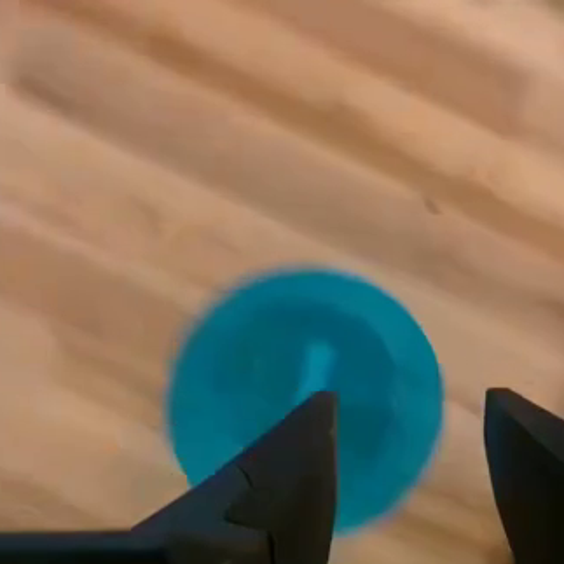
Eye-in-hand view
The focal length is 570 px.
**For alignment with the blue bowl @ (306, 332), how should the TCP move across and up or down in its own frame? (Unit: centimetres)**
4.1 to the left; 5.3 down

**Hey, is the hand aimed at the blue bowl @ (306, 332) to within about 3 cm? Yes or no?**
no

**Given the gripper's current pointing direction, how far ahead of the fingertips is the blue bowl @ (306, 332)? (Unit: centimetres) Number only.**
16.8

